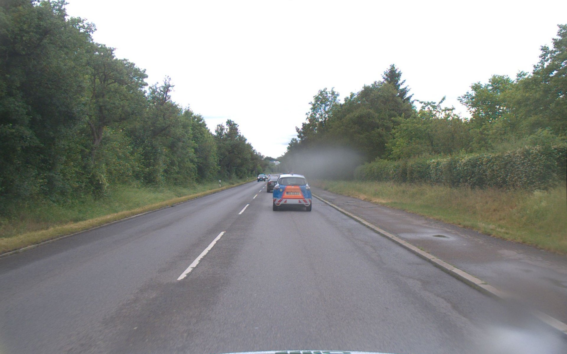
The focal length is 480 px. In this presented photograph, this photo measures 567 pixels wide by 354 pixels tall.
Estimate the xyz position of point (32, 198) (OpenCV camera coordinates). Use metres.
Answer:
(-10.71, 0.99, 19.95)

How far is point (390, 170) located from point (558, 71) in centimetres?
1494

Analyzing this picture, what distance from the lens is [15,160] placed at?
54.5 ft

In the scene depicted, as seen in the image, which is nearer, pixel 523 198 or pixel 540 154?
pixel 523 198

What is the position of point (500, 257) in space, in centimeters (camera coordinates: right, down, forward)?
(376, 141, 844)

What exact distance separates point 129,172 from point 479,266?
2837 cm

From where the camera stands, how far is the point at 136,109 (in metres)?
26.1

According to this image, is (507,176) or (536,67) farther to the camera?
(536,67)

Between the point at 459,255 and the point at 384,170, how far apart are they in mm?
28567

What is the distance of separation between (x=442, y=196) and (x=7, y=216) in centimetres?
1815

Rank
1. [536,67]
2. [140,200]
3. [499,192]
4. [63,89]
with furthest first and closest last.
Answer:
[140,200] → [536,67] → [499,192] → [63,89]

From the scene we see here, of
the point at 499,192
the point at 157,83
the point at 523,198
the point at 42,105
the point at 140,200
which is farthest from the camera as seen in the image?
the point at 157,83

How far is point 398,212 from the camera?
1768cm

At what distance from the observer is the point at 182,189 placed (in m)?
40.0

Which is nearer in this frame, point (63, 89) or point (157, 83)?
point (63, 89)

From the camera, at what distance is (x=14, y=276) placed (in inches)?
314

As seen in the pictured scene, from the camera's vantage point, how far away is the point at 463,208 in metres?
19.0

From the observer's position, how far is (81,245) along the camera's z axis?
37.9 ft

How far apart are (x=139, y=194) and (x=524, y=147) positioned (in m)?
23.0

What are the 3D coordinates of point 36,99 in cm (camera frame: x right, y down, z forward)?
(-863, -244, 1636)

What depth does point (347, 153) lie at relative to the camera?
5120cm

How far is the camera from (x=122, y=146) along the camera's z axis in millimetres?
33642

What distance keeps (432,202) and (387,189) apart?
857cm
